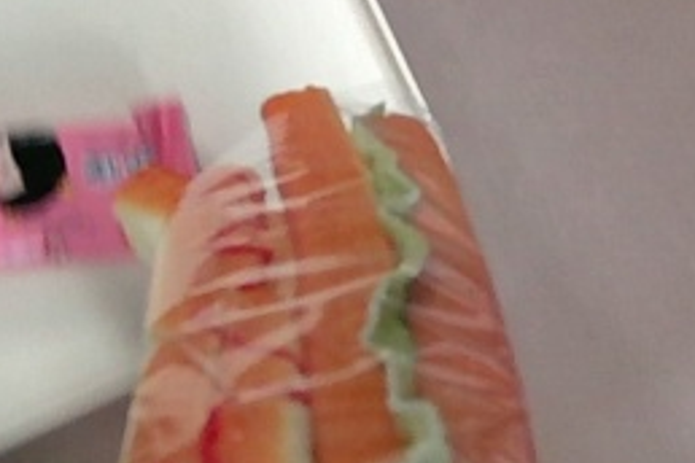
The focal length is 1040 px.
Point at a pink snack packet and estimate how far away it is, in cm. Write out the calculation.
Pixel: (20, 195)
Edge pixels: (21, 128), (35, 264)
Apparent span = √((35 − 21)² + (264 − 128)²) = 137 px
Physical span ≈ 4.8 cm
Depth = focal length × physical span / apparent span = 1040 × 4.8 / 137 = 36.4 cm
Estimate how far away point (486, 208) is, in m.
0.41
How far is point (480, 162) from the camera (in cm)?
40.9
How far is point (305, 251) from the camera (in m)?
0.12
